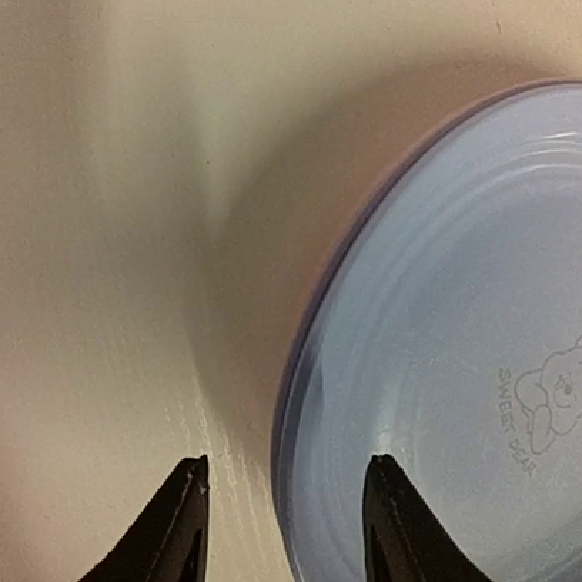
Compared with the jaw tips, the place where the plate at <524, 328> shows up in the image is higher.
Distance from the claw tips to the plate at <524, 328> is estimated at 0.088 metres.
